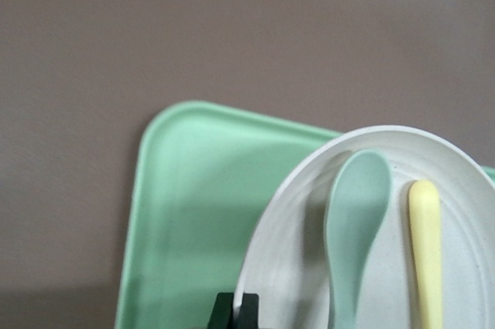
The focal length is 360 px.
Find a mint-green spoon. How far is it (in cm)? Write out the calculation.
Pixel: (361, 189)
Edge pixels: (328, 323), (371, 149)
Apparent size = sqrt((371 - 328)^2 + (323 - 149)^2) = 179 px
Actual size ≈ 9.4 cm
Depth = focal length * actual size / apparent size = 360 * 9.4 / 179 = 18.9 cm
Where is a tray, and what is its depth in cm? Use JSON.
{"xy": [214, 161], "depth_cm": 22.4}
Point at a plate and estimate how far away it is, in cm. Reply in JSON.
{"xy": [491, 307], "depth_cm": 22.6}
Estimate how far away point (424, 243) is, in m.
0.210
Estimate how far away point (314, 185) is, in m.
0.189
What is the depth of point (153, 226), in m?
0.210
